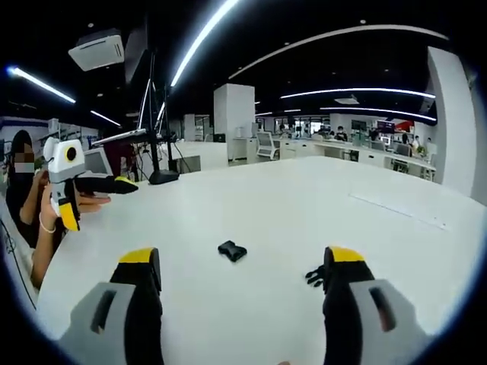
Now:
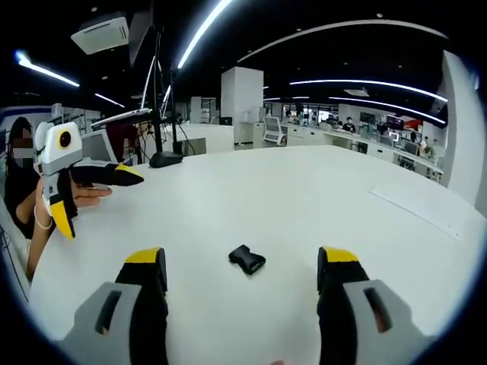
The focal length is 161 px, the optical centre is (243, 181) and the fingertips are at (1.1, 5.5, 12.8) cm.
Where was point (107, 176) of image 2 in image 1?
[107, 186]
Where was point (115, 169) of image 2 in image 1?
[114, 180]
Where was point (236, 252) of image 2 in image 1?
[223, 245]
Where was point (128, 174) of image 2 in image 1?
[126, 184]
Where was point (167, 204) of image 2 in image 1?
[166, 215]
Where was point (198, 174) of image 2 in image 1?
[194, 189]
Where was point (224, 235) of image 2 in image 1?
[216, 237]
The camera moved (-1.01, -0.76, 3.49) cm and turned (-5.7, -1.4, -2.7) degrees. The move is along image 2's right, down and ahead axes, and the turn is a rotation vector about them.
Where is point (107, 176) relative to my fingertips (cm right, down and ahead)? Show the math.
Same point in image 1: (107, 186)
Lens distortion: too large to triangulate
Depth: about 18.7 cm
Right of the camera: about -21.6 cm
Down from the camera: about -0.9 cm
From the fingertips = (right, down, depth) - fingertips = (-21.6, -0.9, 18.7) - (1.1, 5.5, 12.8) = (-22.7, -6.4, 5.9) cm
Between the fingers? no
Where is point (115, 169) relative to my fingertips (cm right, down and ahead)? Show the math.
Same point in image 1: (114, 180)
Lens distortion: too large to triangulate
Depth: about 19.1 cm
Right of the camera: about -20.0 cm
Down from the camera: about -1.8 cm
From the fingertips = (right, down, depth) - fingertips = (-20.0, -1.8, 19.1) - (1.1, 5.5, 12.8) = (-21.1, -7.3, 6.3) cm
Between the fingers? no
